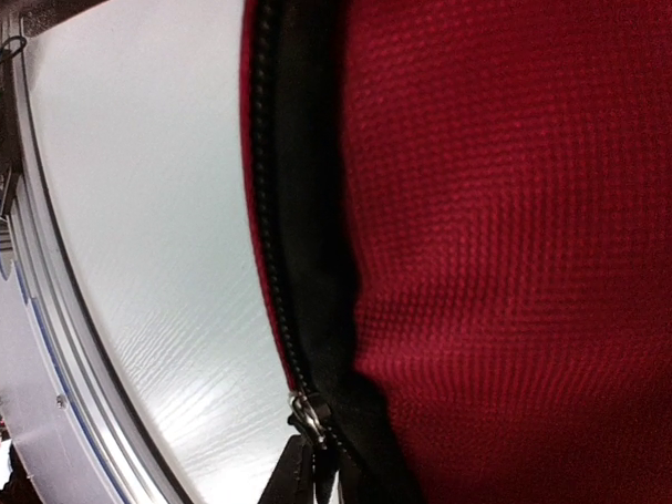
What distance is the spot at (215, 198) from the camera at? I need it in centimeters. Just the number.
14.2

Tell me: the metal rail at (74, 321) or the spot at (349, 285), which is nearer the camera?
spot at (349, 285)

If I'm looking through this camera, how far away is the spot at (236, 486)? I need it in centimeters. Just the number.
15.6

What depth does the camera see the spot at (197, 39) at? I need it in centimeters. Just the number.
14.1

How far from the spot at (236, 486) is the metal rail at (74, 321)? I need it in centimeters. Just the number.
14.5

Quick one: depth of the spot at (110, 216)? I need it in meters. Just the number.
0.182

